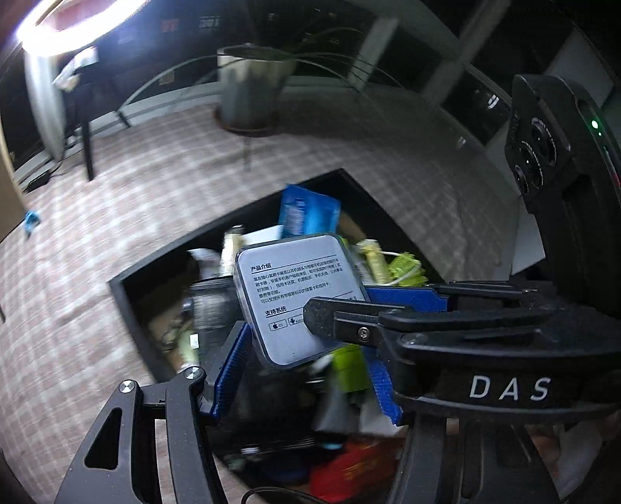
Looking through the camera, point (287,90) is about 0.492 m away.
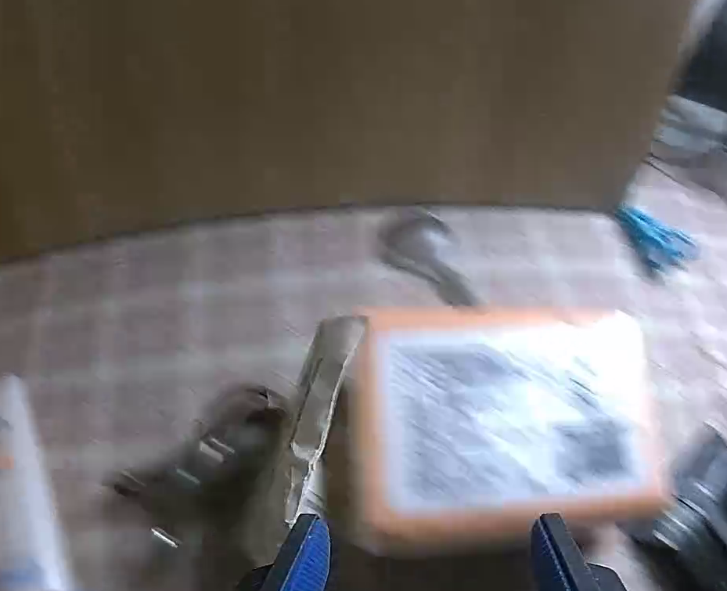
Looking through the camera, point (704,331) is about 0.213 m away.
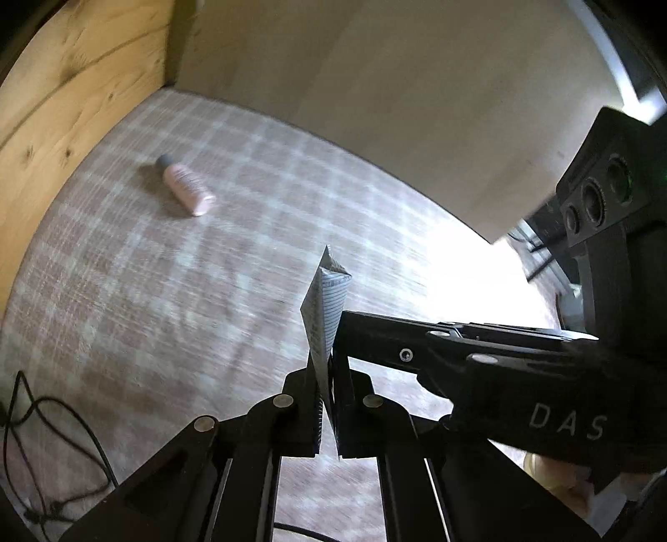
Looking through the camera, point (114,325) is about 0.113 m away.
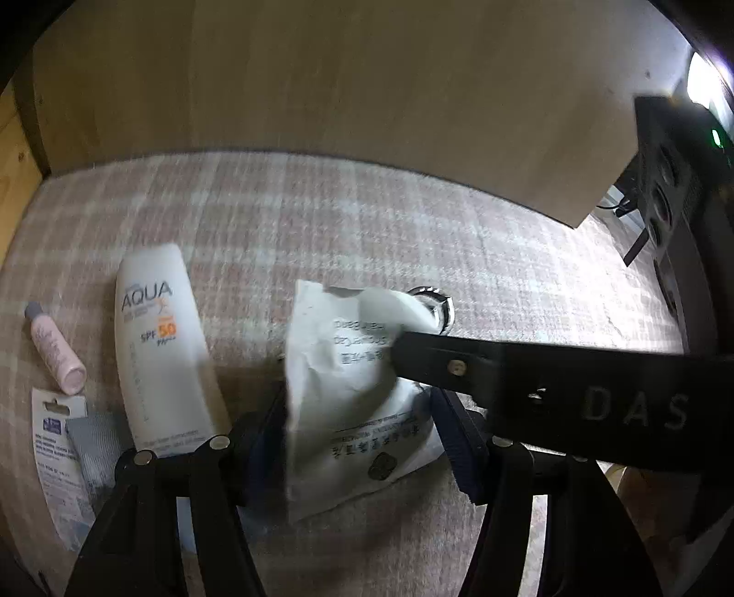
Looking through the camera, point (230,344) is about 0.118 m away.
